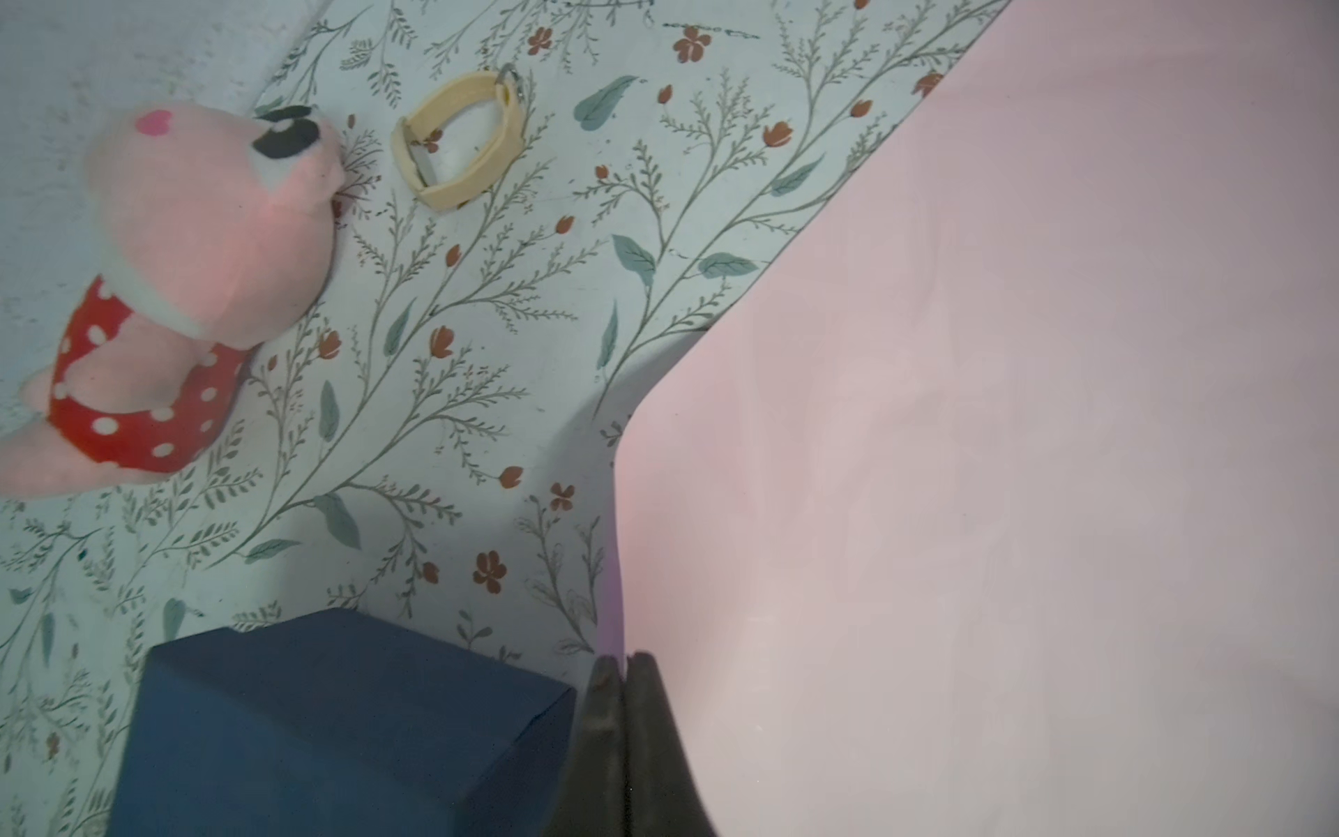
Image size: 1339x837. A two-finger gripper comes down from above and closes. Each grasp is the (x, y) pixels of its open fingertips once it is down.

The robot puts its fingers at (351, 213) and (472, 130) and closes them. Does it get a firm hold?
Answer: No

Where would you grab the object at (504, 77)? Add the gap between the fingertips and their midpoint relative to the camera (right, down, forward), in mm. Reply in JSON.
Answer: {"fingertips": [[447, 235], [514, 59]], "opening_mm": 88, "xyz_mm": [-73, -122, 229]}

